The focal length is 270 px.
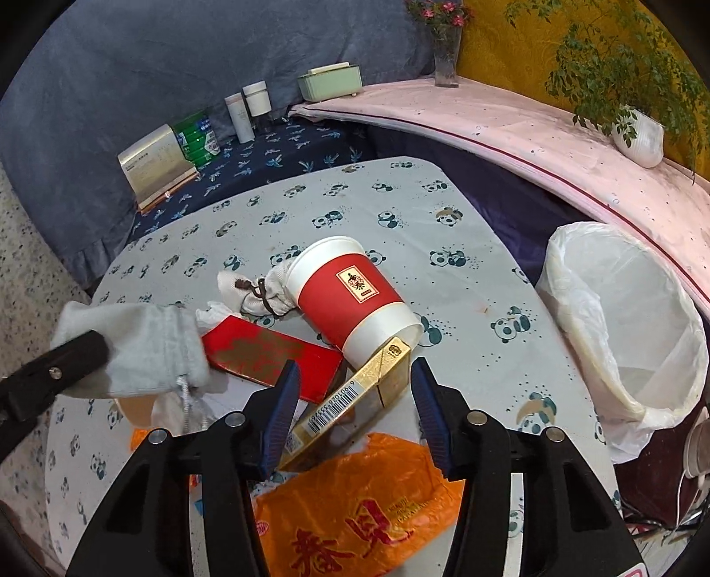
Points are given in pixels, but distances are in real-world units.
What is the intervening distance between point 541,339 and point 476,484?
17.7 cm

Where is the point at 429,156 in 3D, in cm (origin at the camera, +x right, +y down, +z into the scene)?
(18.8, -36.6, 62.8)

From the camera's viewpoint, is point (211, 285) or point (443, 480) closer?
point (443, 480)

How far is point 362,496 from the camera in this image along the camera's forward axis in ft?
0.372

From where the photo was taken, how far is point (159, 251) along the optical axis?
0.374 m

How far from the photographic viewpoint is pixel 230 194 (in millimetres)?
565

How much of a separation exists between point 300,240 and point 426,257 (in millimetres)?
141

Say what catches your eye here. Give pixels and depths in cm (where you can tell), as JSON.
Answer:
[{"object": "gold cigarette box", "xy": [355, 399], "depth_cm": 12.7}, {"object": "white drawstring pouch", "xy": [252, 289], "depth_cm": 22.2}, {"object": "red envelope", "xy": [270, 355], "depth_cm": 16.7}, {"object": "orange plastic bag", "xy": [355, 510], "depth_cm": 10.9}, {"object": "white-lined trash bin", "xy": [629, 320]}]

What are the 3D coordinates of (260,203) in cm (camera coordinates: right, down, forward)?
(-14.8, -14.6, 38.5)

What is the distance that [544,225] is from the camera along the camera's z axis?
469 millimetres

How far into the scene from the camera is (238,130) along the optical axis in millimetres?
769

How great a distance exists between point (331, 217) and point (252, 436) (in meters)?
0.285

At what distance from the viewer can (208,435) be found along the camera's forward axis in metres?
0.066

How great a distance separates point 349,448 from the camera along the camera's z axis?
0.516 feet

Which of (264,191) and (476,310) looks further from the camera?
(264,191)

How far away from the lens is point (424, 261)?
25.1 cm

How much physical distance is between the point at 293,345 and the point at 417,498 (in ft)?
0.404

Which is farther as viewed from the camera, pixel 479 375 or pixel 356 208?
pixel 356 208
